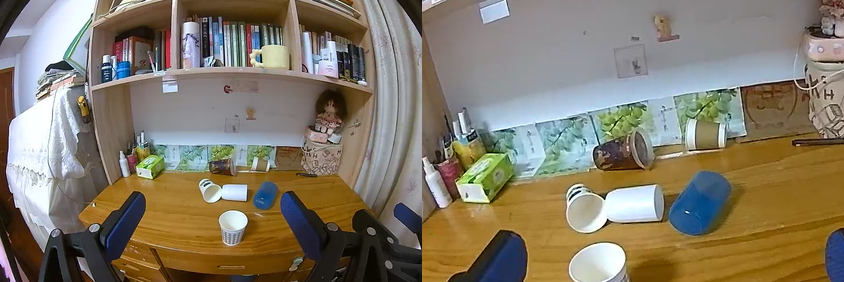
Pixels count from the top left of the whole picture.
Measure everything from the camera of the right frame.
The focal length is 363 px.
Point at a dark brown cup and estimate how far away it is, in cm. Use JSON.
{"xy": [623, 152], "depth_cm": 71.7}
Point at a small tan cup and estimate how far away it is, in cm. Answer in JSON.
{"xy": [705, 134], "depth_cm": 74.4}
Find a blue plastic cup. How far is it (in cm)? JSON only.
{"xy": [699, 203], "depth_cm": 52.1}
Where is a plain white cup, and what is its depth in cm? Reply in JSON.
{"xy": [636, 203], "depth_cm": 55.9}
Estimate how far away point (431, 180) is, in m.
0.710
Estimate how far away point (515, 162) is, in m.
0.907
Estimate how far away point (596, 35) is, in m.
0.770
